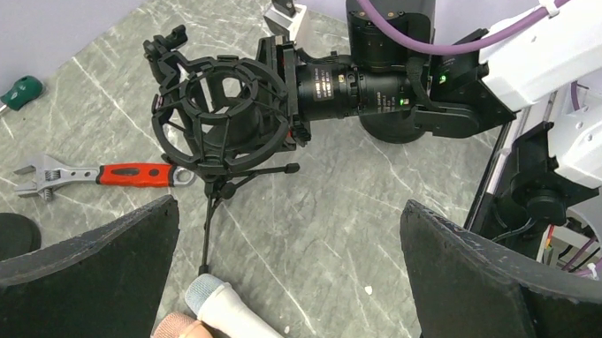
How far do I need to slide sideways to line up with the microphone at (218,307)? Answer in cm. 8.6cm left
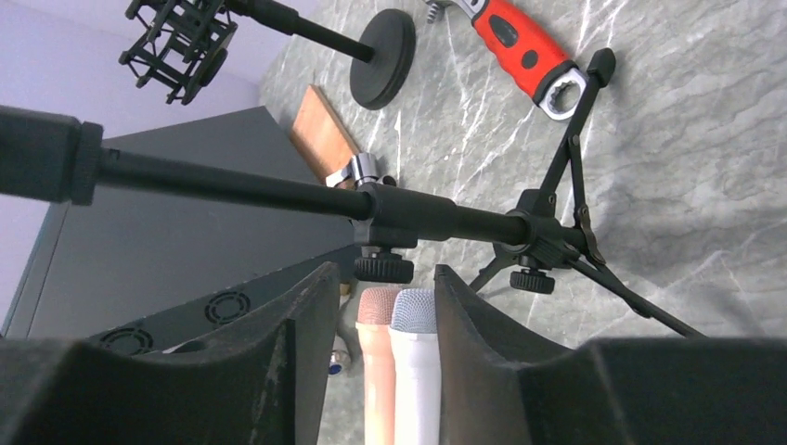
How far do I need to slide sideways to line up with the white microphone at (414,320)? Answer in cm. 1.5cm right
